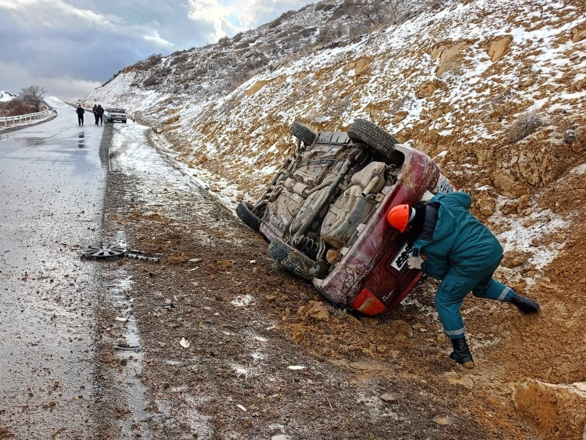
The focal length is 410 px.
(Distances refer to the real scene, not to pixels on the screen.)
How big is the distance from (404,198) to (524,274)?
66.4 inches

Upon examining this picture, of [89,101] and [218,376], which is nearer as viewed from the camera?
[218,376]

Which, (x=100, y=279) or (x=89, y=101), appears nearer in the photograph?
(x=100, y=279)

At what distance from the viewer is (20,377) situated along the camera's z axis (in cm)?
277

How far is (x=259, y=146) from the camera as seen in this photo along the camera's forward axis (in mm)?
12762

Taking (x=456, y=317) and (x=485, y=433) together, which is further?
(x=456, y=317)

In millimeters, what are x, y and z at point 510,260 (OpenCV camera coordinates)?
(2489, 465, 4767)

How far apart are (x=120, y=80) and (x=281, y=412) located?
198ft

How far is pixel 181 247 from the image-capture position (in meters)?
5.60

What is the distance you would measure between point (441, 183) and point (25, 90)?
6090 cm

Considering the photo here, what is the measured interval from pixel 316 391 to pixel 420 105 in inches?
304

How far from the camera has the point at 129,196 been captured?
8195mm

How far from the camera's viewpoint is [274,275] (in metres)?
4.94

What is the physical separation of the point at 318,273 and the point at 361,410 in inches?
71.3

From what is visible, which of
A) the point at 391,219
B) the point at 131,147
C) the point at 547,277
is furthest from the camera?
the point at 131,147

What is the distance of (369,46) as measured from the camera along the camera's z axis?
46.2ft

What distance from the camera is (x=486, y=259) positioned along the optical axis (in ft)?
11.5

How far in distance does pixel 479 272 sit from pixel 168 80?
46.2 meters

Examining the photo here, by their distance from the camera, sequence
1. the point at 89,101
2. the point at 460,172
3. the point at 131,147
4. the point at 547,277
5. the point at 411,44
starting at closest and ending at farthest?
the point at 547,277
the point at 460,172
the point at 411,44
the point at 131,147
the point at 89,101

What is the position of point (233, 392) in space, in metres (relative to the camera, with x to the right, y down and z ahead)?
(-0.42, 1.22, 2.85)

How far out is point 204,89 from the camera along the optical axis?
3333 centimetres

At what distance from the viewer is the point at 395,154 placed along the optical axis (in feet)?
15.8

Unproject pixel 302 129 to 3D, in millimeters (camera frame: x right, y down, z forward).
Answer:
(162, -1540, 6916)
